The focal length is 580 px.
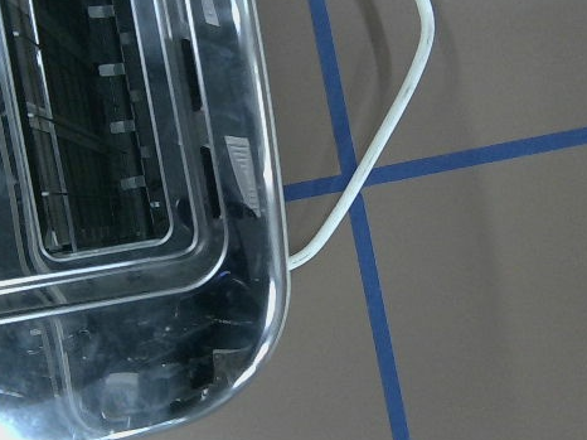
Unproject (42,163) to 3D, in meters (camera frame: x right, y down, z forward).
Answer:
(-0.076, -0.017, 0.171)

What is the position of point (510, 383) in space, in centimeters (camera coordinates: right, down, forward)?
(13.1, 9.9, 36.3)

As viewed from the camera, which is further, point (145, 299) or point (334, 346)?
point (334, 346)

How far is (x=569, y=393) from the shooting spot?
0.366m

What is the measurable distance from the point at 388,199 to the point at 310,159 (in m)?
0.053

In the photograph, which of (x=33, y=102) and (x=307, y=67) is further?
(x=307, y=67)

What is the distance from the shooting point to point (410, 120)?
355mm

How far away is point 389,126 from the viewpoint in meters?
0.340

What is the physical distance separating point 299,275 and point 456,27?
0.175 m

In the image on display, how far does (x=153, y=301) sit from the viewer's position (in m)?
0.163

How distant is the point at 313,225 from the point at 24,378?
21.5cm

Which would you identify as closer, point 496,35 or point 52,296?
point 52,296

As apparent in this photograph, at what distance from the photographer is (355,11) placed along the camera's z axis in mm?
352

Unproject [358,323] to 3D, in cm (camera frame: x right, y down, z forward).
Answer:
(3.9, 6.2, 35.6)

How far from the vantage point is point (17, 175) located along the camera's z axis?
161 mm

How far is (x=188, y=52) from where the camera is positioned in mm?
166

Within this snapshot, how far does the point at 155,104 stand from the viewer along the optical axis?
164mm

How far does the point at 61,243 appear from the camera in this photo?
173mm

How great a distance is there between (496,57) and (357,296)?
166 mm

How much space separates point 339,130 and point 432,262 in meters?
0.097
